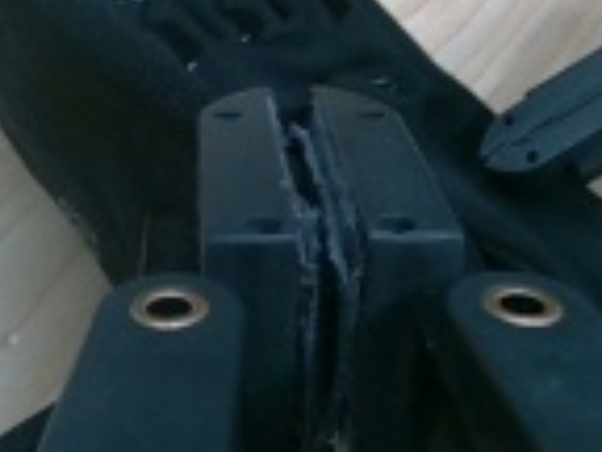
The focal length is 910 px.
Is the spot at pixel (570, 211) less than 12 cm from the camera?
No

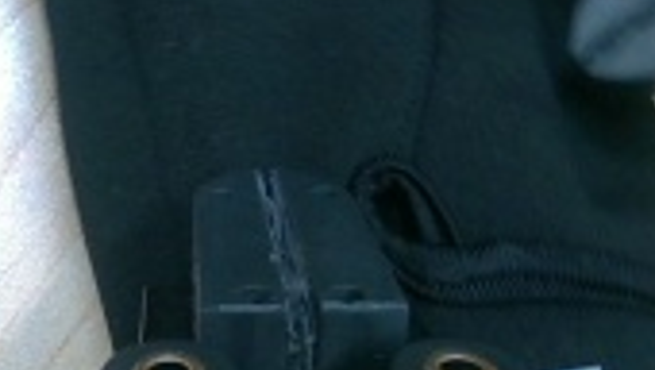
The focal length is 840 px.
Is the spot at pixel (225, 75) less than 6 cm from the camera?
No

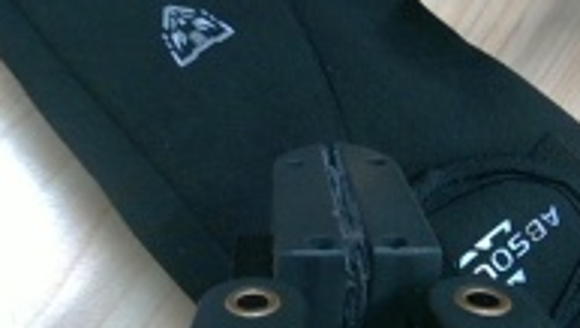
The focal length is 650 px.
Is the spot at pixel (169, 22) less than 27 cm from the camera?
Yes

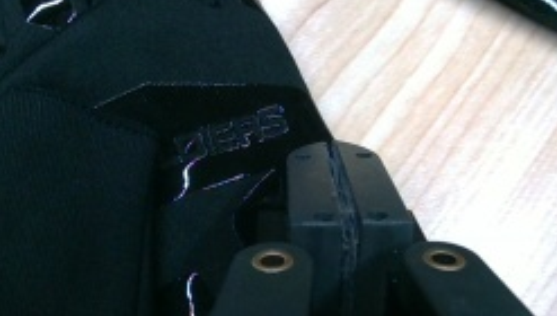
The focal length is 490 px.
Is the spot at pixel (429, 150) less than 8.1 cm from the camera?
No

